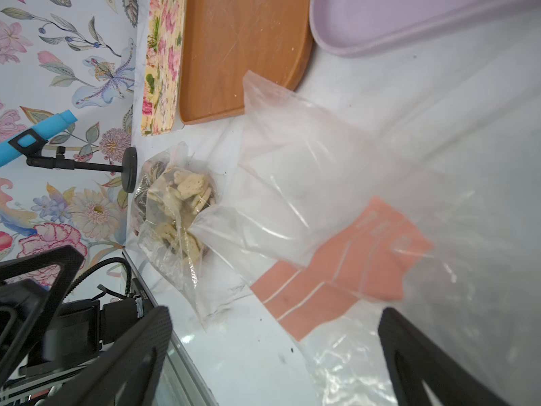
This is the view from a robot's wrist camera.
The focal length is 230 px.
Q1. Tell me the distance between the camera and pixel column 30, row 178. Reply in plain English.
A1. The distance between the camera and pixel column 30, row 178 comes out to 565 millimetres.

Q2. Tell me the distance between the camera and pixel column 247, row 300. Reply in plain English.
A2. The distance between the camera and pixel column 247, row 300 comes out to 196 millimetres.

Q3. Tell me the distance between the camera and pixel column 59, row 222. Reply in plain English.
A3. The distance between the camera and pixel column 59, row 222 comes out to 610 millimetres.

